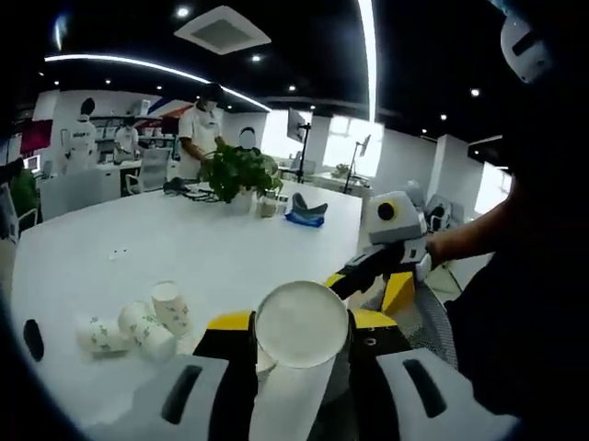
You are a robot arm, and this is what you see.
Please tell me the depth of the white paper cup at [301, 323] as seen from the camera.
0.09 m
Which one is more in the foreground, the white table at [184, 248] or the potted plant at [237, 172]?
the white table
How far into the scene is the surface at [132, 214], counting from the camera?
0.62 m
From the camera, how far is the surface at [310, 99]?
4.59 m
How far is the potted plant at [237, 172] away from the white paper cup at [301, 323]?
0.77 m
